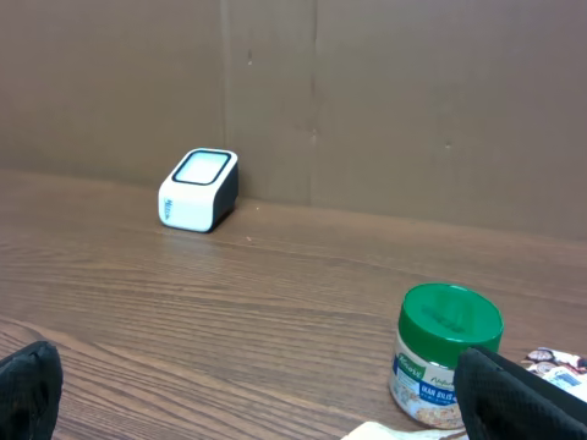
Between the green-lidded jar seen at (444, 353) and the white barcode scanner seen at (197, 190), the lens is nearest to the green-lidded jar.
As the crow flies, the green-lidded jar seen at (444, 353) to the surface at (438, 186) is 37.1 cm.
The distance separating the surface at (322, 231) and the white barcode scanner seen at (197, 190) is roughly 18.3 cm.
